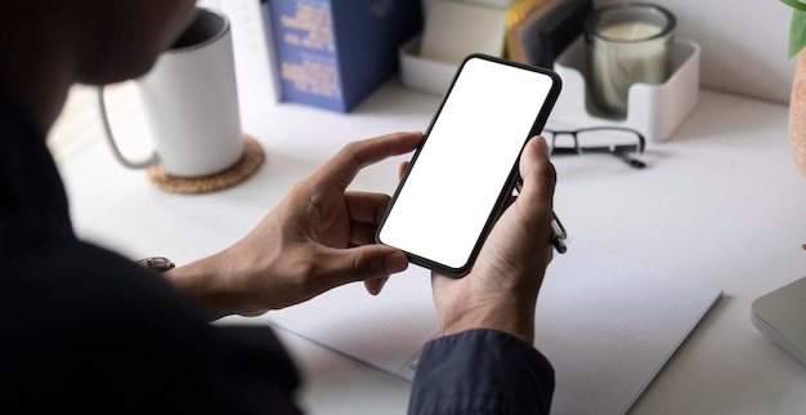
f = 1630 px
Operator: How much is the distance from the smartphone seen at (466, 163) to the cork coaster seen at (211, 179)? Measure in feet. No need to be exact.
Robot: The smartphone seen at (466, 163) and the cork coaster seen at (211, 179) are 1 ft apart.
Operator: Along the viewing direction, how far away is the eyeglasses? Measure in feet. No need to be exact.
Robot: The range from the camera to the eyeglasses is 4 ft.
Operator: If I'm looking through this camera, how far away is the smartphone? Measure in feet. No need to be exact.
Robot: In this image, the depth of the smartphone is roughly 4 ft.
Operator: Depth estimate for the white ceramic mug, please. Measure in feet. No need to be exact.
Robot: The depth of the white ceramic mug is 4 ft.
